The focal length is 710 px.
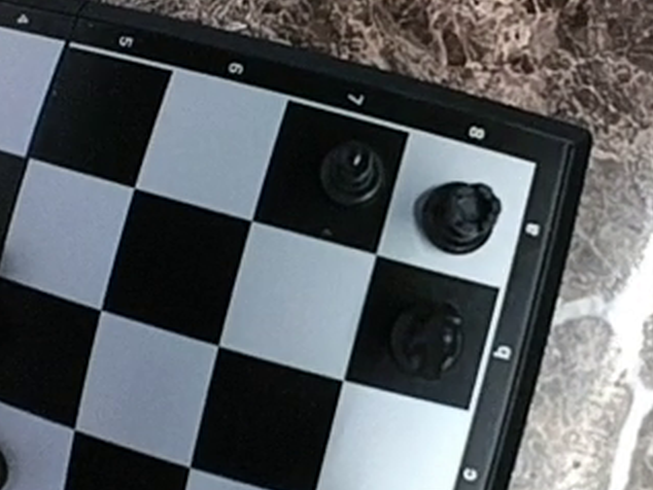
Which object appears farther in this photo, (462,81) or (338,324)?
(462,81)

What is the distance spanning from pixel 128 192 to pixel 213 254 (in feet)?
0.089

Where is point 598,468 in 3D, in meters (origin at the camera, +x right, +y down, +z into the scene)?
(0.075, 0.064, 0.182)

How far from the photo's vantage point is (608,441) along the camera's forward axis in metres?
0.182

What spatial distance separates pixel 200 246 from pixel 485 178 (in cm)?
7.2

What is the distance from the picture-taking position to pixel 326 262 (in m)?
0.172

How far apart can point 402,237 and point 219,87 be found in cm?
6.0

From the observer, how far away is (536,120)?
0.566ft

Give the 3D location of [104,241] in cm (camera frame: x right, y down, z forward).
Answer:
(-5.7, -0.1, 17.4)

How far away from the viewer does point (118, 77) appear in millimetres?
177

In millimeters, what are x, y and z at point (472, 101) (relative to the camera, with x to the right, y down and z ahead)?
(37, -36, 174)

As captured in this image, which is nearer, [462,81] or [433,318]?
[433,318]

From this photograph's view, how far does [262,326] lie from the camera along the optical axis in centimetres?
17.1

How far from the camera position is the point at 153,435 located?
17.0cm

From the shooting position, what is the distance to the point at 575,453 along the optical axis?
182mm

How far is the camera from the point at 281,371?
0.559ft

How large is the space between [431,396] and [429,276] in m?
0.029

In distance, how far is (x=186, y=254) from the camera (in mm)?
173

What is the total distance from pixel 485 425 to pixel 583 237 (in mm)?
60

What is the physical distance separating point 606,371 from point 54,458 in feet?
0.494
